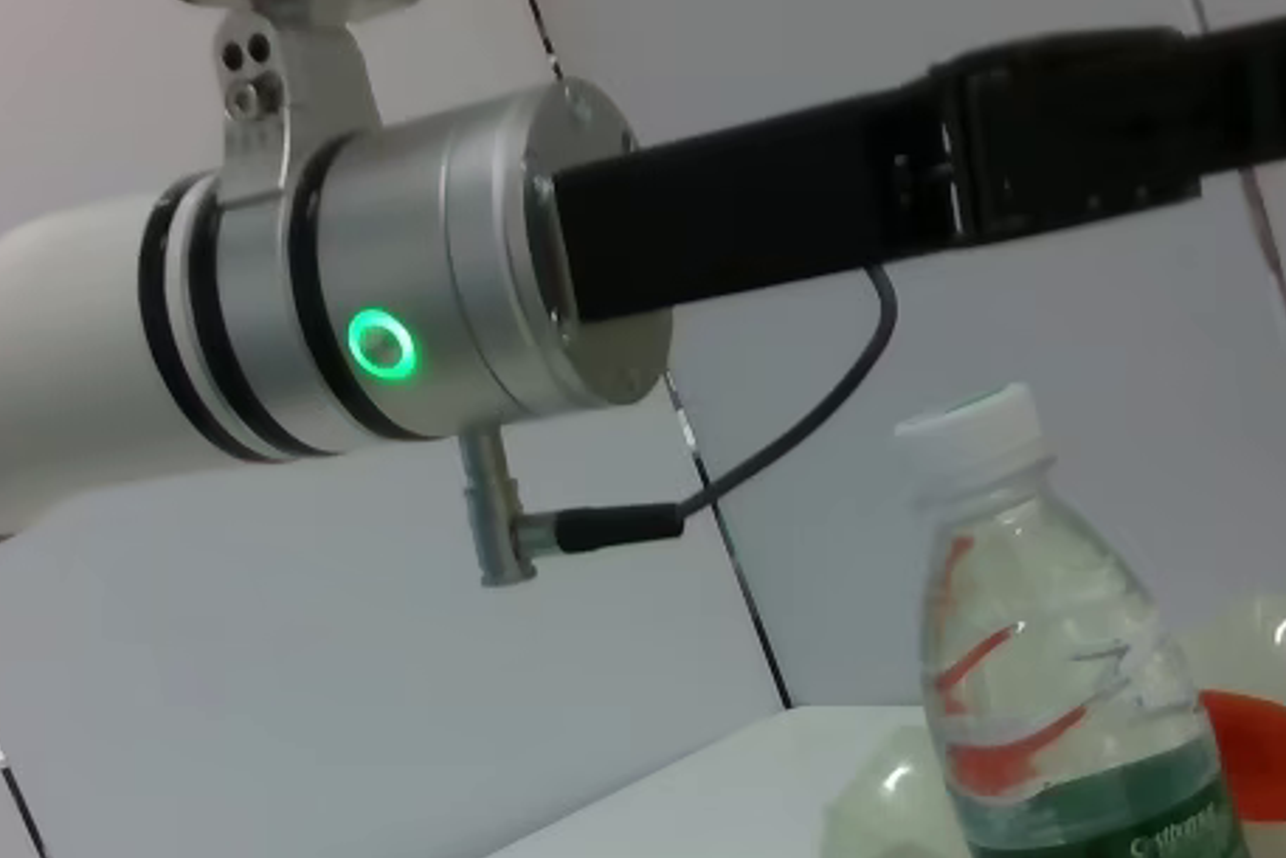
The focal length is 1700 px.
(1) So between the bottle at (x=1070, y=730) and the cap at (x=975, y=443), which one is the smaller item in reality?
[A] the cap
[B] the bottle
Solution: A
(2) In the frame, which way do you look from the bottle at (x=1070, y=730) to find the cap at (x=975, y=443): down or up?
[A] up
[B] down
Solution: A
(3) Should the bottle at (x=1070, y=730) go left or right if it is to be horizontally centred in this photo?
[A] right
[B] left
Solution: B
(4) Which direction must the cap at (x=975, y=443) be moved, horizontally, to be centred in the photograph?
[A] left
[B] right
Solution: A
